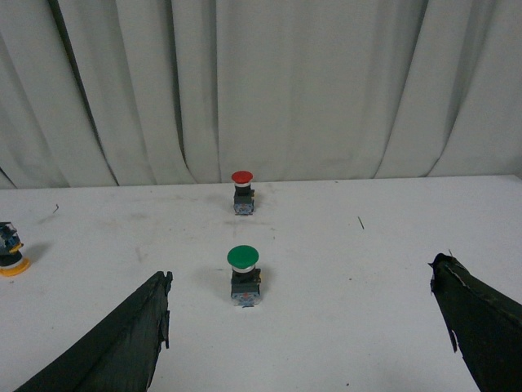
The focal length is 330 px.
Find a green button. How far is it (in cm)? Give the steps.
Position in the image: (243, 256)
Endpoints: (227, 257), (258, 257)
Size in the image = 258 - 227 = 31 px
Actual size ≈ 3.6 cm
Depth = focal length * actual size / size in the image = 330 * 3.6 / 31 = 38.3 cm
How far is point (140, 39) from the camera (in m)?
0.53
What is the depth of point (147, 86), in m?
0.57
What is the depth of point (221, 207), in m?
0.63
